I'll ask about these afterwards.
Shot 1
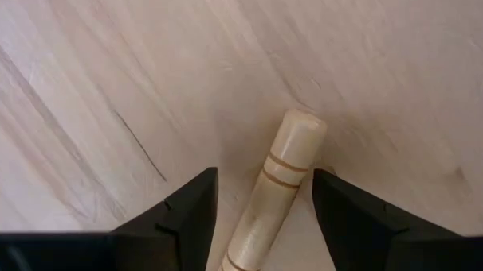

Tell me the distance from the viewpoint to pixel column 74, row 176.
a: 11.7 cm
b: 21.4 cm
a
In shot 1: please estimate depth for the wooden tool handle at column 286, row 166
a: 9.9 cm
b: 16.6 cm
a
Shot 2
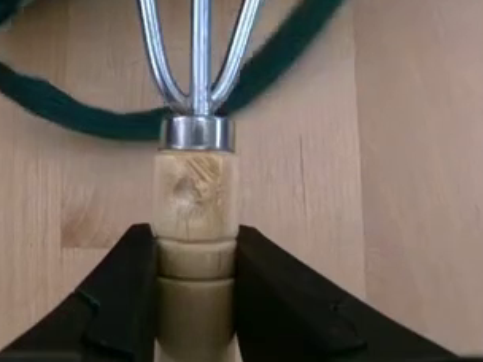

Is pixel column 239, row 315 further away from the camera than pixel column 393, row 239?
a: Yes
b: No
b
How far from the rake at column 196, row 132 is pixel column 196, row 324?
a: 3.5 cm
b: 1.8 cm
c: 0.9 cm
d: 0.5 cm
a
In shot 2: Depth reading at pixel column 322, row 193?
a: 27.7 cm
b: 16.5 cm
b
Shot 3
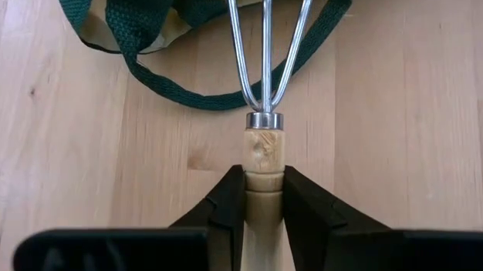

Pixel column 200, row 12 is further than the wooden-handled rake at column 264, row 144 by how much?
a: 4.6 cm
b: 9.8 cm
a
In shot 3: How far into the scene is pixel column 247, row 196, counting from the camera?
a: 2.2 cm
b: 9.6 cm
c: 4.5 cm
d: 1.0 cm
b
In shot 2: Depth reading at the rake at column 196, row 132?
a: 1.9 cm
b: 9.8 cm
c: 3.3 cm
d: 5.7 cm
b
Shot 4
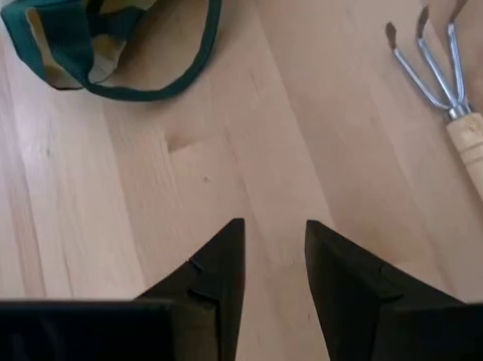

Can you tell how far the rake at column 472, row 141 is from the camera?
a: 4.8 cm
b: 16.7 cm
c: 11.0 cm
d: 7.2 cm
b
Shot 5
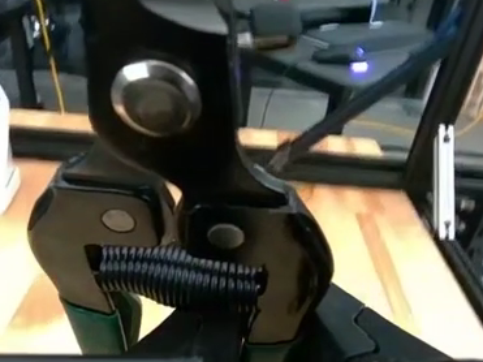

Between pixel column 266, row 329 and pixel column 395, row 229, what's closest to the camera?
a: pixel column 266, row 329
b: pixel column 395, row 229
a
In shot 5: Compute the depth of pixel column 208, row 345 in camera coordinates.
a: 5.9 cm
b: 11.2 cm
a
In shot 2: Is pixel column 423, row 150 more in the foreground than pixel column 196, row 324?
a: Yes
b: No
b
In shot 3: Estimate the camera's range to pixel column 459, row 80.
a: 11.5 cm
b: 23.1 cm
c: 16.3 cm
c
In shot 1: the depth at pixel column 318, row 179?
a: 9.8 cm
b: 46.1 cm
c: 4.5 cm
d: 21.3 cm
a
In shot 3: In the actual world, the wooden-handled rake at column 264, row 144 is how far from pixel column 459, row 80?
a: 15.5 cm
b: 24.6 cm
a
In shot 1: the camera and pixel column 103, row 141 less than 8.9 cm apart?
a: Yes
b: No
b
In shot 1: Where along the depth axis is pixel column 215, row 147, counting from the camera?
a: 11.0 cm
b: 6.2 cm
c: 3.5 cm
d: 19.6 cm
a
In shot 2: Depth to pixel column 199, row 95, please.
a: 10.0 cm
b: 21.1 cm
a
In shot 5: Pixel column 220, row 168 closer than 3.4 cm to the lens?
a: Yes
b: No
b
